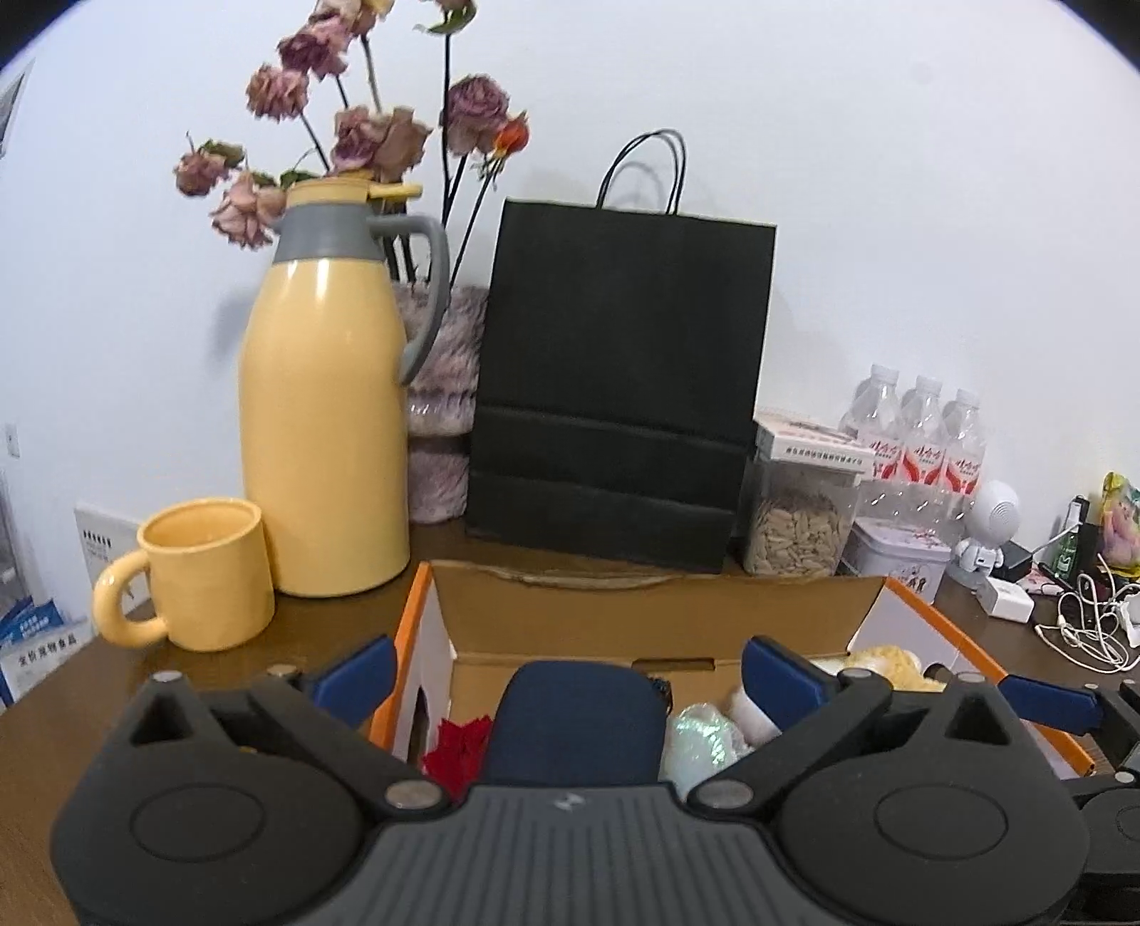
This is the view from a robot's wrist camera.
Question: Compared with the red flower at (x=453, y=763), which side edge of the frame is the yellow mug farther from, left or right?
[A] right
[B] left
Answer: A

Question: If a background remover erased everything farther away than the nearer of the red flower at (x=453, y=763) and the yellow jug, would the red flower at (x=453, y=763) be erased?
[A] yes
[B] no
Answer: B

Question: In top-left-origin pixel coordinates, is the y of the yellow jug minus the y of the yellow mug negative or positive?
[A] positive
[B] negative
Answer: B

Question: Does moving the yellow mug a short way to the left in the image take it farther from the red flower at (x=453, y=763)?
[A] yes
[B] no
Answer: A

